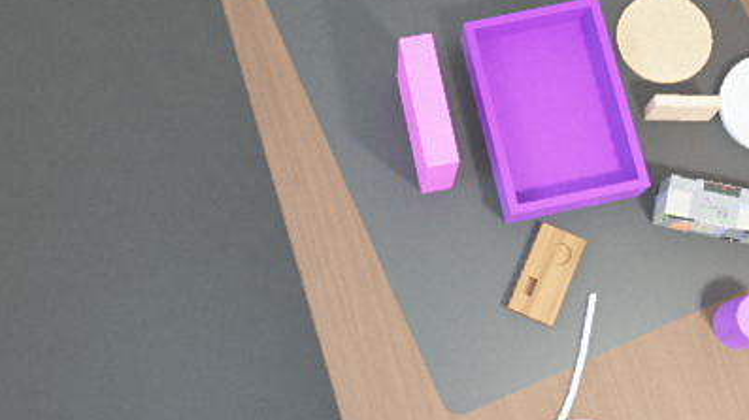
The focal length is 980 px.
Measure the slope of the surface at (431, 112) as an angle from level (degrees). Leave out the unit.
0
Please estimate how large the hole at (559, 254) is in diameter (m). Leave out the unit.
0.02
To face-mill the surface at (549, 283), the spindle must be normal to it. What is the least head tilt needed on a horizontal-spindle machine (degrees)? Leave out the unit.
90
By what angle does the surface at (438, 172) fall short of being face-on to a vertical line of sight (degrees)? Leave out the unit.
89
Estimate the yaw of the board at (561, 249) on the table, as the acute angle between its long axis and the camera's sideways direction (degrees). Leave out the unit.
66
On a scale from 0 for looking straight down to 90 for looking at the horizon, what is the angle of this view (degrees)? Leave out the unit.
12
